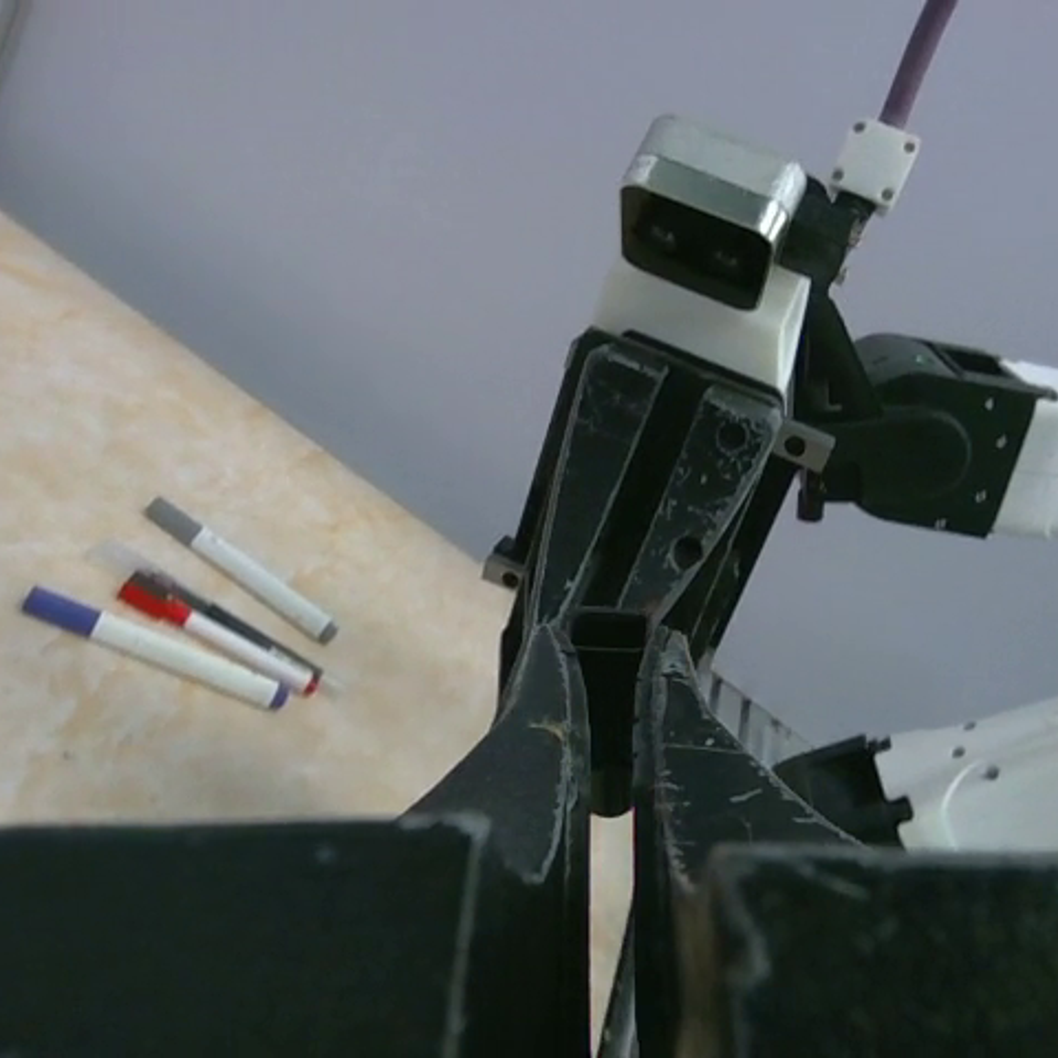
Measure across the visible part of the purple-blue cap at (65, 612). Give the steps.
Actual size ~ 3.1 cm
Edges: (27, 597), (96, 625)
Size in the image = sqrt((96 - 27)**2 + (625 - 597)**2) = 74 px
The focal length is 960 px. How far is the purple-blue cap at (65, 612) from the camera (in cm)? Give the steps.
Depth = focal length * actual size / size in the image = 960 * 3.1 / 74 = 40.2 cm
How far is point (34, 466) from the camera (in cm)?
49.6
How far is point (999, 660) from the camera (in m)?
0.75
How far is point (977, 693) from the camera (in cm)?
76.9
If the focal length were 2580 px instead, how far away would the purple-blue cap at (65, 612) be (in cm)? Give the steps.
Depth = focal length * actual size / size in the image = 2580 * 3.1 / 74 = 108.1 cm
